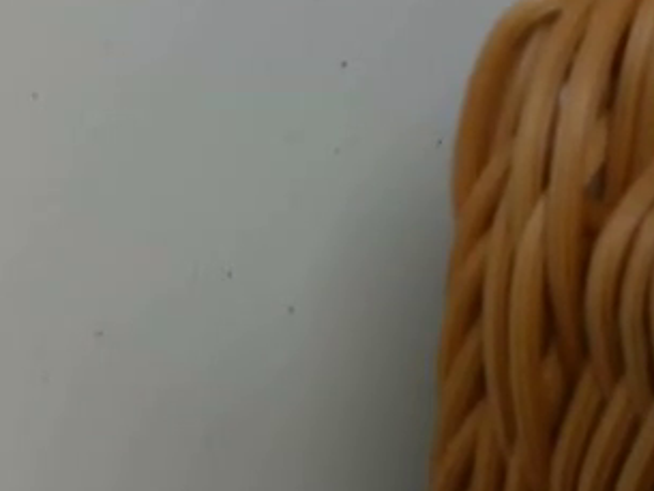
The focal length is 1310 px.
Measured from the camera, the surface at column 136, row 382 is 200 mm away.
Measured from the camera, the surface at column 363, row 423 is 226 mm away.
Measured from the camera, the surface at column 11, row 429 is 187 mm away.
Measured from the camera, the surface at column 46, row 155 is 186 mm away.
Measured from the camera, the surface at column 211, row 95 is 204 mm away.
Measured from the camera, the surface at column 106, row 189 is 193 mm away.
